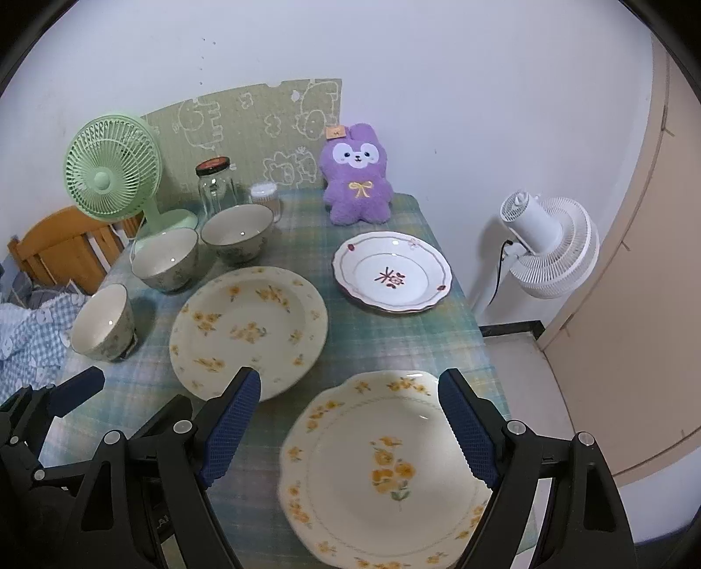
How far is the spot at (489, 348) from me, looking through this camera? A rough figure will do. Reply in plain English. The camera's distance to the spot at (489, 348) comes out to 116 centimetres.
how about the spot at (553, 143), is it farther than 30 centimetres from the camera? Yes.
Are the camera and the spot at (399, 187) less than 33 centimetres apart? No.
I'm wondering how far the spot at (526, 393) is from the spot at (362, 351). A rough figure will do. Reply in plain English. The estimated distance from the spot at (526, 393) to the spot at (362, 351) is 110 centimetres.
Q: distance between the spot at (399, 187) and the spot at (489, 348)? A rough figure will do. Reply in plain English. The real-world distance between the spot at (399, 187) and the spot at (489, 348) is approximately 92 centimetres.
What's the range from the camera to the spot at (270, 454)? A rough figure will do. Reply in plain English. The range from the camera to the spot at (270, 454) is 24 centimetres.
